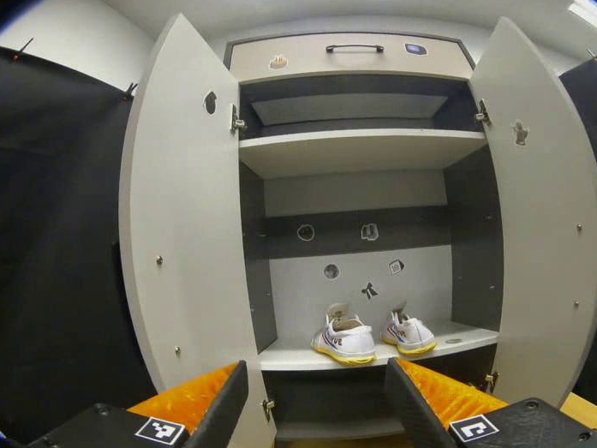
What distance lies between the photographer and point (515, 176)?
0.341 metres

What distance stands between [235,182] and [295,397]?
1.812 ft

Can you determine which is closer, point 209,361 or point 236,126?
point 209,361

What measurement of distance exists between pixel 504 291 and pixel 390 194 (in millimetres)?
398

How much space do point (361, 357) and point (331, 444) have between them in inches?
13.51

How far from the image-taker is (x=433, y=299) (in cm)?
64.3

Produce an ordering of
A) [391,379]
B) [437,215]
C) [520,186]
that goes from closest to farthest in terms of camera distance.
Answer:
[391,379] → [520,186] → [437,215]

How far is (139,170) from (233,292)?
24.5 cm

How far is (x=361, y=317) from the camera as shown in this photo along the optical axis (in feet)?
2.167

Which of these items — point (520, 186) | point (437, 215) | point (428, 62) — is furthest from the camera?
point (437, 215)

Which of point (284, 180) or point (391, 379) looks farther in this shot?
point (284, 180)

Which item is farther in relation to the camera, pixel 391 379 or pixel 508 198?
pixel 508 198

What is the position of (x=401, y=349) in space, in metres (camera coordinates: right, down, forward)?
(0.163, 0.228, 0.375)

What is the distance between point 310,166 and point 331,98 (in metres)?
0.189

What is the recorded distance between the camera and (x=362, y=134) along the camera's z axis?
441 millimetres

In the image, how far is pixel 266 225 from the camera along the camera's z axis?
702mm

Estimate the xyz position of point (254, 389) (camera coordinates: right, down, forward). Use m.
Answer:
(-0.080, 0.307, 0.373)

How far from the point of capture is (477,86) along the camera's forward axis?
392 mm

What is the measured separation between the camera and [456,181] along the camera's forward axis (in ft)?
1.910

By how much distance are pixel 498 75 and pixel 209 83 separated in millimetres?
475

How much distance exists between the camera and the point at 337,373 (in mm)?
624

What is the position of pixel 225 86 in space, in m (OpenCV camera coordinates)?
(-0.125, -0.262, 0.393)

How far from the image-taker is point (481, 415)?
0.055 m
